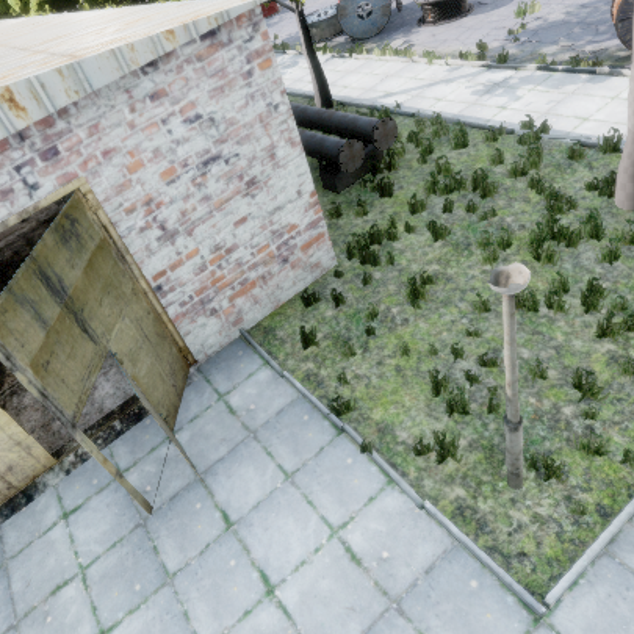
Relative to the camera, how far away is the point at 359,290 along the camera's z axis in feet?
31.3

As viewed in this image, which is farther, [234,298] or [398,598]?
[234,298]

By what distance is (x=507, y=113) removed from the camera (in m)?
12.7

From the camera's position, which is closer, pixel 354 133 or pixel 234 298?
pixel 234 298

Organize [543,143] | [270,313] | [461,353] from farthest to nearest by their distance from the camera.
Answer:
[543,143] → [270,313] → [461,353]

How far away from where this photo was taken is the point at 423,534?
6289 millimetres

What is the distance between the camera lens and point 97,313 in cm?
648

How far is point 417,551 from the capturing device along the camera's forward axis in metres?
6.17

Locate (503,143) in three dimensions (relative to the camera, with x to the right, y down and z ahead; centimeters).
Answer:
(419, -402, 1184)

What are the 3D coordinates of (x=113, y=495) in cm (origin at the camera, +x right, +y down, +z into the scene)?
(-317, 274, 762)

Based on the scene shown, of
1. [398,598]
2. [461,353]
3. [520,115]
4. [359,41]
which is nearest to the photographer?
[398,598]

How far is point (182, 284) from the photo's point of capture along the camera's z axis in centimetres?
816

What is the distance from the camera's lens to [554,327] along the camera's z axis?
7919 mm

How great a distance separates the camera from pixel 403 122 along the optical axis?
1390cm

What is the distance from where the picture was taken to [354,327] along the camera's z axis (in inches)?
350

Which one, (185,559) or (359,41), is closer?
(185,559)

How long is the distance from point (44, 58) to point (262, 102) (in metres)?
3.21

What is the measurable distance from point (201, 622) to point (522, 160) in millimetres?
10363

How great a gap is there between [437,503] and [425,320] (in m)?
3.08

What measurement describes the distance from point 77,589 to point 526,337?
23.9 feet

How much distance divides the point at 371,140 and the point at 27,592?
10.6 metres

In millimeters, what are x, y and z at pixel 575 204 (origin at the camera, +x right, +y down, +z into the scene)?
(4556, -2068, 9524)

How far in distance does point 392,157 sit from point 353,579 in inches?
363
